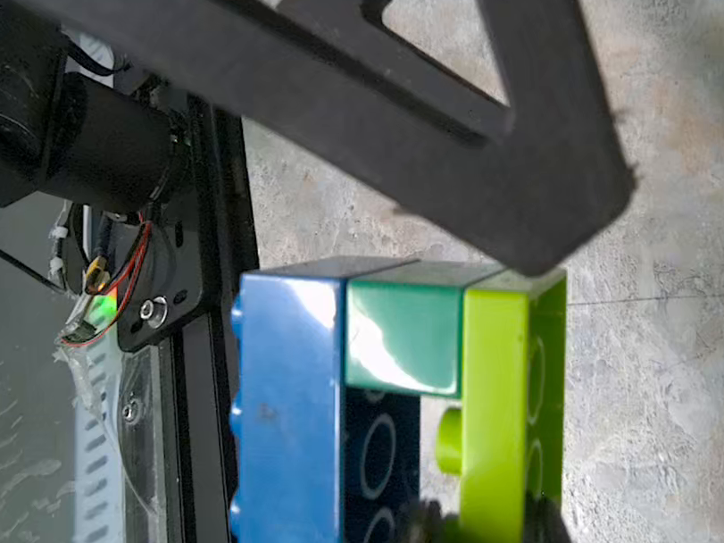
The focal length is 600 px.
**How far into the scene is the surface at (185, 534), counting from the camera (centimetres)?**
32.1cm

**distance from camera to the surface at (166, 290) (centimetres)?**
35.3cm

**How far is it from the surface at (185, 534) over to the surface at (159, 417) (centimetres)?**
5.7cm

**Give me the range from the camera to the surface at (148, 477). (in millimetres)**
340mm

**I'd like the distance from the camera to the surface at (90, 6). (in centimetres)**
6.7cm

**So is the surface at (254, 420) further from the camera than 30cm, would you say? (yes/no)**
no

